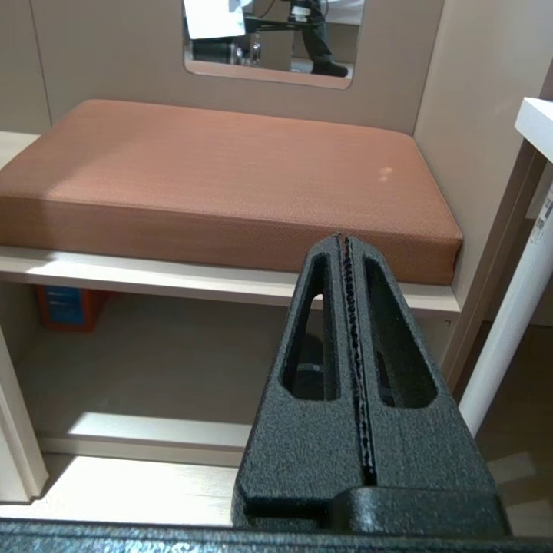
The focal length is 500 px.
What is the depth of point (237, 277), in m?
0.711
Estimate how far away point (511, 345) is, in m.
0.622
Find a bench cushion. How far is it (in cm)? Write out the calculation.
Position in the image: (216, 177)
Opposite edges: (3, 168), (449, 209)
Size in the image = √((449 - 3)² + (209 - 168)²) = 448 px
Real size ≈ 65.7 cm
Depth = focal length · real size / size in the image = 500 · 65.7 / 448 = 73.3 cm
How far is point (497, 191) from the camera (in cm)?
61.2
